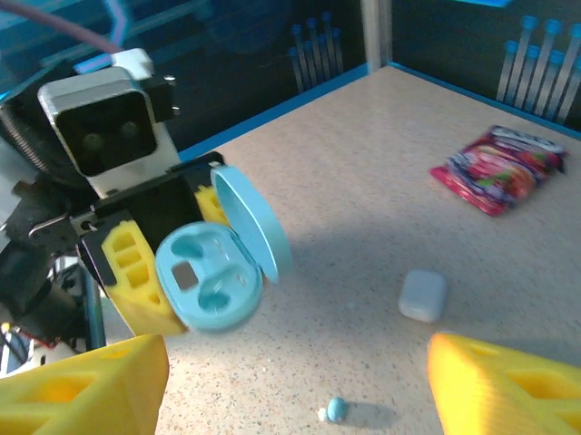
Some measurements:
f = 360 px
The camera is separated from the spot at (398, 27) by 77.0 cm.
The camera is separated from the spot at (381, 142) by 61.0 cm.
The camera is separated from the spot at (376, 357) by 36.2 cm.
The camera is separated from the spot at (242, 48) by 70.5 cm.
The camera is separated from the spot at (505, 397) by 6.1 cm.
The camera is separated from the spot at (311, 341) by 39.0 cm.
